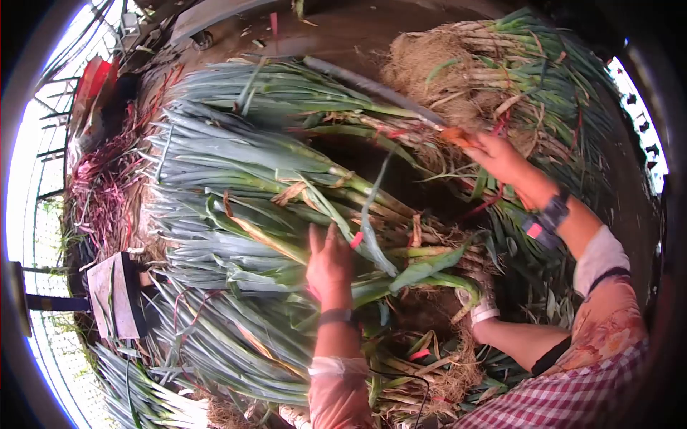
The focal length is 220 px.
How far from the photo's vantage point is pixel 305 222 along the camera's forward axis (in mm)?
444

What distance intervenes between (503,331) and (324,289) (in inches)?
18.53

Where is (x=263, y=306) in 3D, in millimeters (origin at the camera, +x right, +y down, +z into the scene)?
(-180, 188, 450)

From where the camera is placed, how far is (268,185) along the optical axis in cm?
42.7

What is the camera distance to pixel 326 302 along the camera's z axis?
14.59 inches

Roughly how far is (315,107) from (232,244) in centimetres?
37.1

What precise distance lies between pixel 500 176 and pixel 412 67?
473mm

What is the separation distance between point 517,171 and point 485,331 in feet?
1.42

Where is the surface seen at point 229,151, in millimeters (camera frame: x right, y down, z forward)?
(-246, -155, 411)

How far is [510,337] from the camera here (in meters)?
0.37

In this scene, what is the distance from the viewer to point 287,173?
0.41 meters

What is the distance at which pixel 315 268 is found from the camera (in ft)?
1.25

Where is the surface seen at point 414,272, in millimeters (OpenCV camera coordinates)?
(129, 88, 380)

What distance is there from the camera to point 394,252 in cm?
40.9

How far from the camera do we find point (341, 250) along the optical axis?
1.302 ft

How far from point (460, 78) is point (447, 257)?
0.46 metres

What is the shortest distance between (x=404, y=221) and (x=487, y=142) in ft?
0.71

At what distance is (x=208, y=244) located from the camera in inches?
17.57
